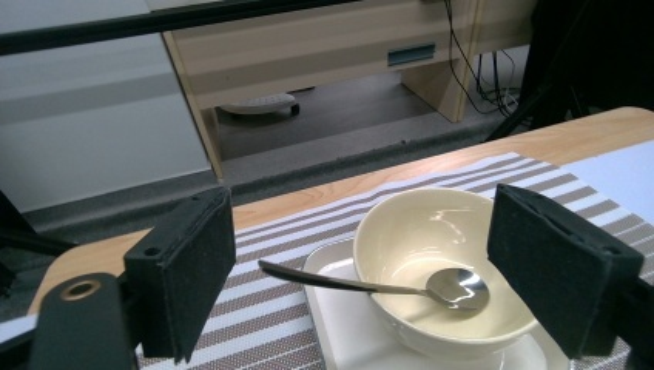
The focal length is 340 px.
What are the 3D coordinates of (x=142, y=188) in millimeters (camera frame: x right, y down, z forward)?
(-758, 16, 1361)

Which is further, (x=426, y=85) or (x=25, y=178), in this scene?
(x=426, y=85)

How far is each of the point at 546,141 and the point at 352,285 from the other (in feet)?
1.310

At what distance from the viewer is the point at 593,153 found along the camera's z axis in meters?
0.415

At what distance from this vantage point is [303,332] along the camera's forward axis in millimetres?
247

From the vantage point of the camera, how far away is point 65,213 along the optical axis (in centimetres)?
128.2

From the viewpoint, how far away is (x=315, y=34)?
1.208m

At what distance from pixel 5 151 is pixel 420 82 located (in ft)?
5.895

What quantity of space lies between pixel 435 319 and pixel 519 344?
0.180 ft

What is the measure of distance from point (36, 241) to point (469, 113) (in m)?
1.832

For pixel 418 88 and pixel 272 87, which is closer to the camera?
pixel 272 87

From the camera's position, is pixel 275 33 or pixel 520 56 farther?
pixel 520 56

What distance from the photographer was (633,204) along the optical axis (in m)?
0.317

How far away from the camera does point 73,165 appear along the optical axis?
121.8 cm

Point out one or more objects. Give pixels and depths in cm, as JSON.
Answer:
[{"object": "metal spoon", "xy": [370, 287], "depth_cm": 19.2}, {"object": "cream bowl", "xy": [440, 261], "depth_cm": 26.5}, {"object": "small white square plate", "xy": [340, 339], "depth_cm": 23.9}]

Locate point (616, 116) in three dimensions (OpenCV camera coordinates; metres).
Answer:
(0.413, -0.098, 0.476)

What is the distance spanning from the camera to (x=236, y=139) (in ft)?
5.468

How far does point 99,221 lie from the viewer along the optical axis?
124.3cm
